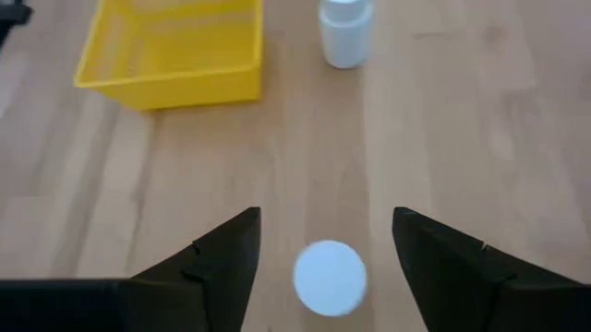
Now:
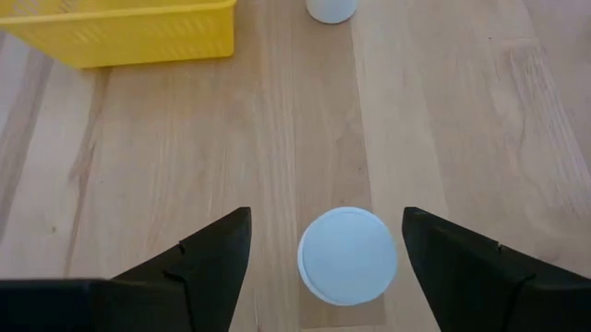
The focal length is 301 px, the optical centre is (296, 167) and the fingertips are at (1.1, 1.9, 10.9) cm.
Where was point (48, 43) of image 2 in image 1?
[119, 95]
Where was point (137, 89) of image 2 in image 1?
[183, 127]
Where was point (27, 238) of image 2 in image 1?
[101, 245]
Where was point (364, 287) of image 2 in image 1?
[339, 298]
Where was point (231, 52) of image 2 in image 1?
[257, 96]
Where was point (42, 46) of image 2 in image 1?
[114, 97]
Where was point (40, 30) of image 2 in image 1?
[113, 88]
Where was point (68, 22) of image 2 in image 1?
[134, 83]
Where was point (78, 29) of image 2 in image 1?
[140, 87]
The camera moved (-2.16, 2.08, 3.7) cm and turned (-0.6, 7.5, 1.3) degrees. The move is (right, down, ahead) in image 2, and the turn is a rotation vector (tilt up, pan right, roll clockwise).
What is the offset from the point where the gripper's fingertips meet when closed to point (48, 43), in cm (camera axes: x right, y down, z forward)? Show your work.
Same point in image 1: (119, 95)
Lens distortion: small
Corrected for the turn = (119, 95) rotated by (0.6, -7.5, -1.3) degrees = (59, 90)
Disparity in y = 90 - 43 = 47 px
Pixels from centre = 90 - 167 = -77 px
Depth = (focal length * move down - pixels from centre * move ahead) / disparity = (301 * 2.08 - (-77) * 3.7) / 47 = (626.08 - (-284.9)) / 47 = 910.98 / 47 = 19.4 cm
Right of the camera ~ -16.2 cm
Down from the camera ~ -8.1 cm
Offset = (right, down, depth) - fingertips = (-16.2, -8.1, 19.4) - (1.1, 1.9, 10.9) = (-17.3, -10.0, 8.5) cm
Would the fingertips close on that exact spot? no
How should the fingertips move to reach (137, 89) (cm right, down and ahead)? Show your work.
Same point in image 1: (183, 127)
Lens distortion: small
Corrected for the turn = (183, 127) rotated by (0.6, -7.5, -1.3) degrees = (134, 124)
Disparity in y = 124 - 89 = 35 px
Pixels from centre = 124 - 167 = -43 px
Depth = (focal length * move down - pixels from centre * move ahead) / disparity = (301 * 2.08 - (-43) * 3.7) / 35 = (626.08 - (-159.1)) / 35 = 785.18 / 35 = 22.4 cm
Right of the camera ~ -12.0 cm
Down from the camera ~ -5.8 cm
Offset = (right, down, depth) - fingertips = (-12.0, -5.8, 22.4) - (1.1, 1.9, 10.9) = (-13.1, -7.7, 11.5) cm
Would the fingertips close on that exact spot? no
